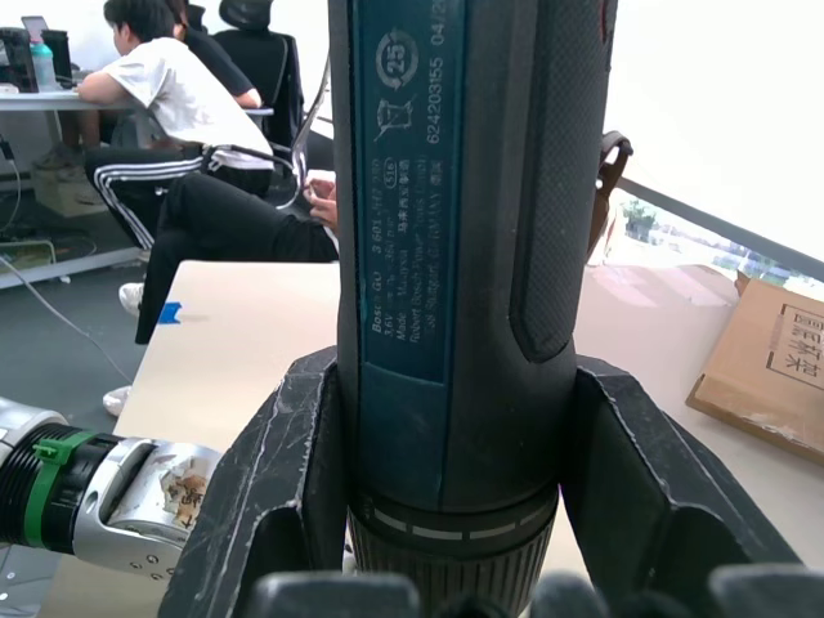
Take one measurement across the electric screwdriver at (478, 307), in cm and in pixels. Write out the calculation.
Physical size ≈ 3.3 cm
Endpoints: (340, 307), (576, 307)
Size in pixels = 576 − 340 = 236 px
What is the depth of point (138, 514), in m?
0.22
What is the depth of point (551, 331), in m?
0.07
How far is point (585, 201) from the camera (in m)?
0.06
